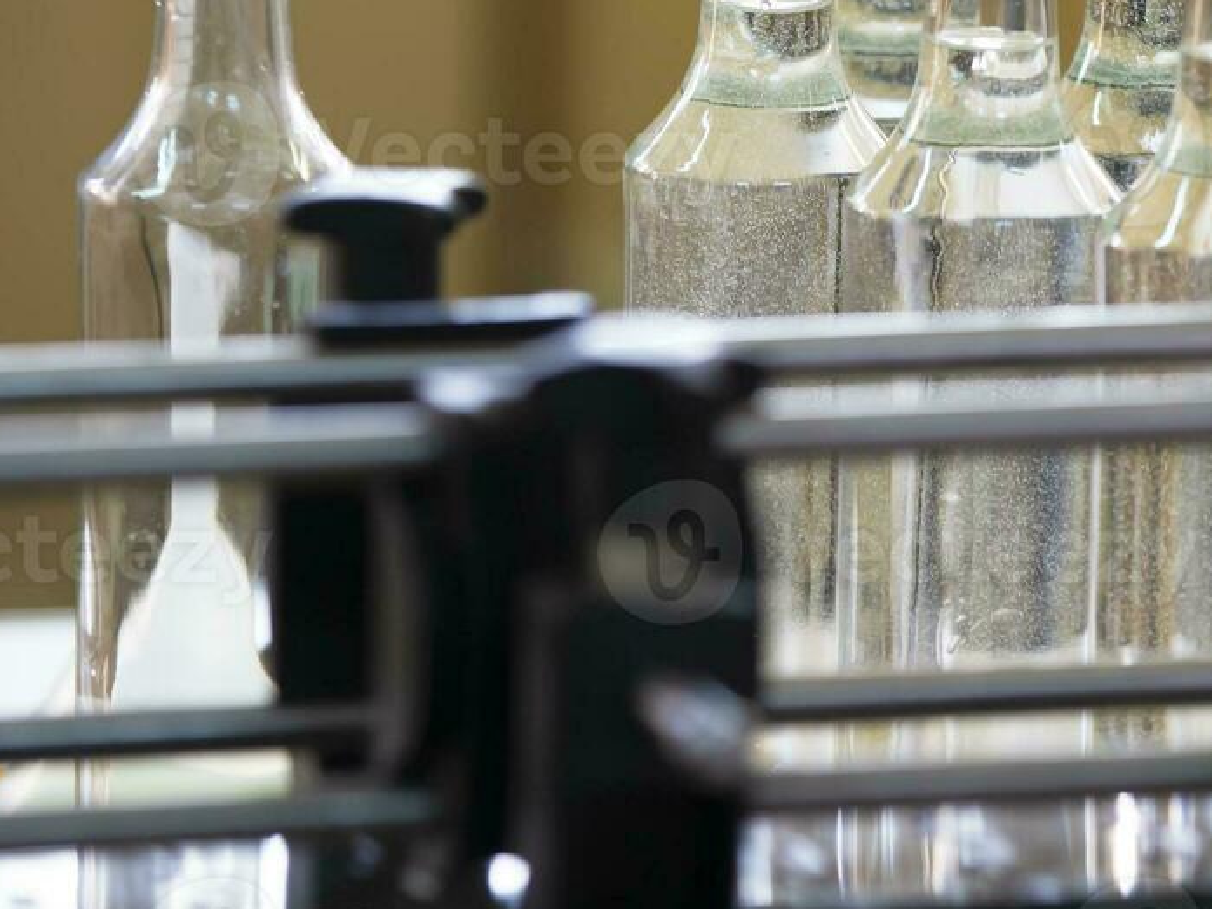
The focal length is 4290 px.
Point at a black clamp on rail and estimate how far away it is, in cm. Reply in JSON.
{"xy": [397, 523], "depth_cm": 86.9}
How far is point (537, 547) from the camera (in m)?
0.860
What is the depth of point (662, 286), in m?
1.156
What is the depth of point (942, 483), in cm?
108.5
